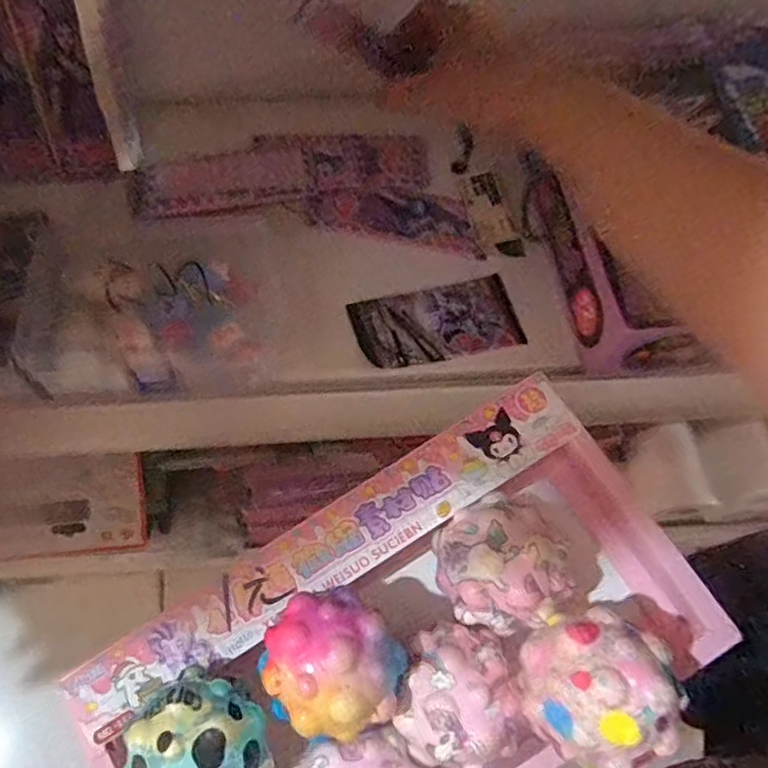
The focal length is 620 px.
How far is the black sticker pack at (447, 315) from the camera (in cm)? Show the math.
Opposite edges: (355, 340), (514, 309)
Physical span ~ 12.0 cm
Span in the image = sqrt((514 - 355)**2 + (340 - 309)**2) = 162 px
Depth = focal length * physical span / span in the image = 620 * 12.0 / 162 = 45.9 cm
